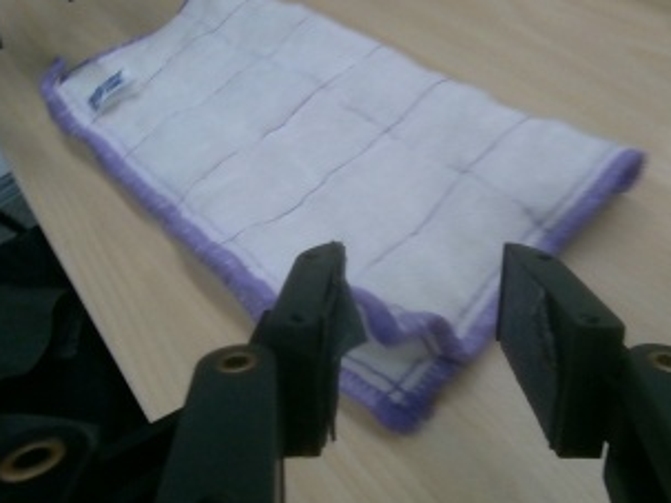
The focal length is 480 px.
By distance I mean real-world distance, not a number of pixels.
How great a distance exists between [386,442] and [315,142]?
131mm

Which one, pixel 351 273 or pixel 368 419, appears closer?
pixel 368 419

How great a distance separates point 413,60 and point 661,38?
0.115 m

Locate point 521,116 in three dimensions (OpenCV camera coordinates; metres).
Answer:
(0.080, -0.058, 0.198)

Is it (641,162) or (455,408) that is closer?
(455,408)

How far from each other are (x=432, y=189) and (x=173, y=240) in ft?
0.349

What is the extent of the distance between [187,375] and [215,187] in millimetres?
84

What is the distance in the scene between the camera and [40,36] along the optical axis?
1.064 ft

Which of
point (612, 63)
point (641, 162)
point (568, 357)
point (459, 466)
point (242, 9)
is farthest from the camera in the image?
point (242, 9)

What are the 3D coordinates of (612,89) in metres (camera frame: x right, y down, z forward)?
(0.119, -0.070, 0.196)

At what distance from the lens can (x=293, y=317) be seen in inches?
2.94

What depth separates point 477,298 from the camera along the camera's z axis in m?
0.157

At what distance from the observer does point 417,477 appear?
131 millimetres

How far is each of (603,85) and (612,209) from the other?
70 millimetres

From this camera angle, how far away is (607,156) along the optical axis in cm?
17.4

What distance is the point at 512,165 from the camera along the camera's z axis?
184 millimetres

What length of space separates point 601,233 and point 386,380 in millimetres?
90

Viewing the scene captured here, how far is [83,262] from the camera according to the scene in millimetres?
205

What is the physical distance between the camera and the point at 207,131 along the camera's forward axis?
0.775 ft

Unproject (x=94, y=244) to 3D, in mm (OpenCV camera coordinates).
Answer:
(-100, -3, 209)

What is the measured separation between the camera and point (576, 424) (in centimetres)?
7.0

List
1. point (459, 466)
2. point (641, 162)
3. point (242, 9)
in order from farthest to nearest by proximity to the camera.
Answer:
1. point (242, 9)
2. point (641, 162)
3. point (459, 466)

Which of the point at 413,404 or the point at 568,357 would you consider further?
the point at 413,404
